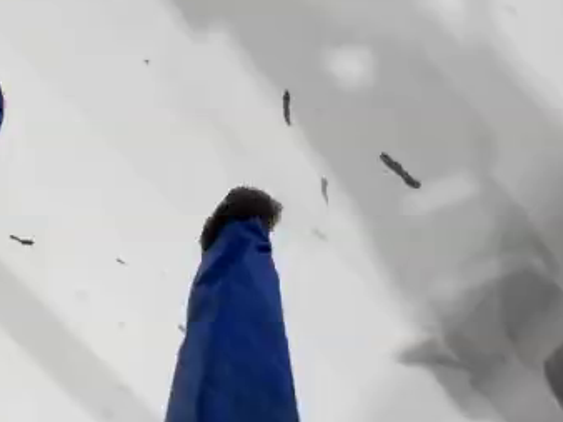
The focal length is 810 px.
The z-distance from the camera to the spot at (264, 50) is 25.2 cm.
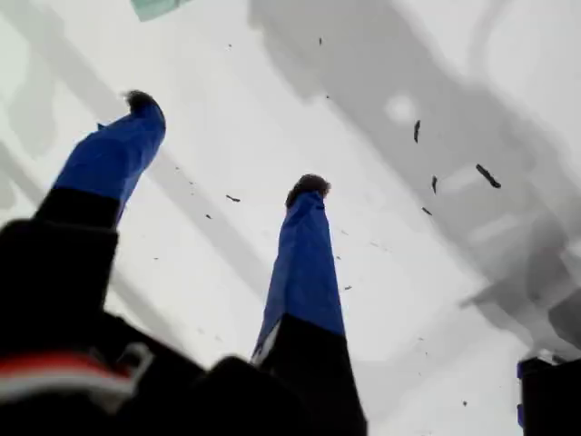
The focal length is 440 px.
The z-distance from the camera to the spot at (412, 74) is 20.8 cm.
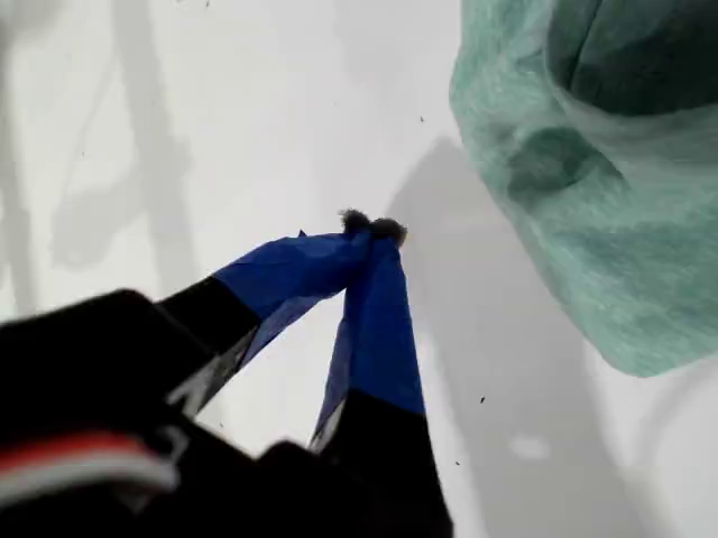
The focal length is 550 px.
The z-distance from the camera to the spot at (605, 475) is 19.9 cm.
